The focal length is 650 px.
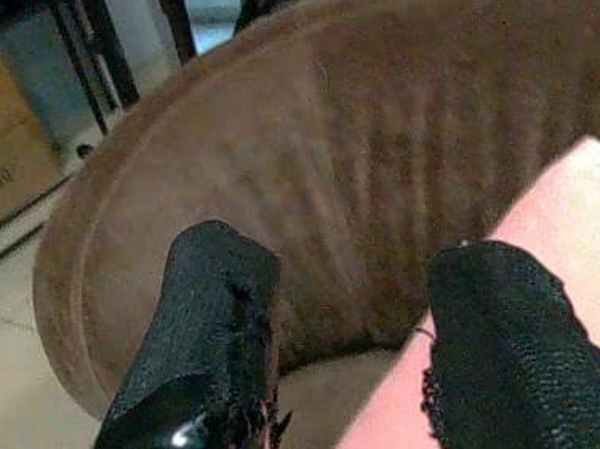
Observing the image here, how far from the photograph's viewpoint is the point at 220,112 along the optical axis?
2.013 ft

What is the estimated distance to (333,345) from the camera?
2.269ft

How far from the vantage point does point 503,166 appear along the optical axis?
1.830 ft

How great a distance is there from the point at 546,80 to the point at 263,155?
25.8 centimetres

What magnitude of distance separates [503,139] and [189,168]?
0.280m

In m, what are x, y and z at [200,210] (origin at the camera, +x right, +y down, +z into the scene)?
(-0.091, -0.013, 0.606)

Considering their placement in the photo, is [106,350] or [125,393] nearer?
[125,393]

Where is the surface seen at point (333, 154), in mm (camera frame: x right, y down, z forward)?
(32, -67, 618)

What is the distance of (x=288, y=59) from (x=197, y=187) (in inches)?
5.93

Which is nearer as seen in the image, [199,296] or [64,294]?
[199,296]

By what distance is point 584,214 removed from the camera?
0.337m

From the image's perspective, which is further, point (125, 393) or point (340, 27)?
point (340, 27)

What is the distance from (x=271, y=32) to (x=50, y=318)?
0.342 m

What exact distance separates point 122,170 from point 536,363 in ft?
1.856

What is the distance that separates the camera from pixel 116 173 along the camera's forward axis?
0.599 m

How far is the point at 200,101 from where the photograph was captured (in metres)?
0.617

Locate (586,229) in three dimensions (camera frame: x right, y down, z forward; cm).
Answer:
(14.4, 0.2, 32.8)

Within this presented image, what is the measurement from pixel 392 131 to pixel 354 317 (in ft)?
0.650

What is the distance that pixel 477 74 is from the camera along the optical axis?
0.559 meters

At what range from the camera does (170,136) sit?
606 mm

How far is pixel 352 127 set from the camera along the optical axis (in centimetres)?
60.9
